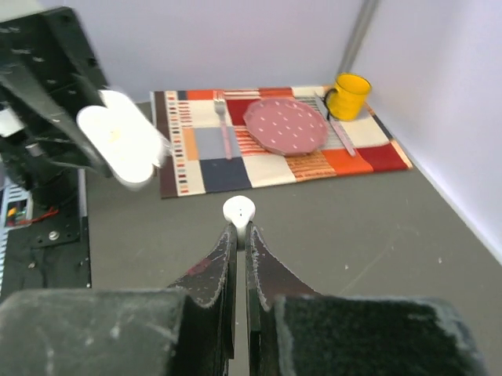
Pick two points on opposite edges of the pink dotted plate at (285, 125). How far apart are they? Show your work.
Physical size: about 19.1 cm
Edges: (247, 126), (326, 126)
Size in pixels = 326 - 247 = 79 px
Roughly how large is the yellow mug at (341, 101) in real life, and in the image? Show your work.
Physical size: about 11.3 cm
Edges: (334, 117), (356, 75)
Size in pixels = sqrt((356 - 334)^2 + (117 - 75)^2) = 47 px
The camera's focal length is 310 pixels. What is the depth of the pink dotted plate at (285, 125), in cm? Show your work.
Depth = focal length * physical size / size in pixels = 310 * 19.1 / 79 = 74.9 cm
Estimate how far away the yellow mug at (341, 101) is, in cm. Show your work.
Depth = focal length * physical size / size in pixels = 310 * 11.3 / 47 = 74.5 cm
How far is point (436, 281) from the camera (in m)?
0.535
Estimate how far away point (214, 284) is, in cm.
8.0
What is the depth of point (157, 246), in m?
0.508
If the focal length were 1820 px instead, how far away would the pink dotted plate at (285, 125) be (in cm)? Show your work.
Depth = focal length * physical size / size in pixels = 1820 * 19.1 / 79 = 440.0 cm
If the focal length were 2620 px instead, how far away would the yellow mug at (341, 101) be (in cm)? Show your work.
Depth = focal length * physical size / size in pixels = 2620 * 11.3 / 47 = 629.9 cm
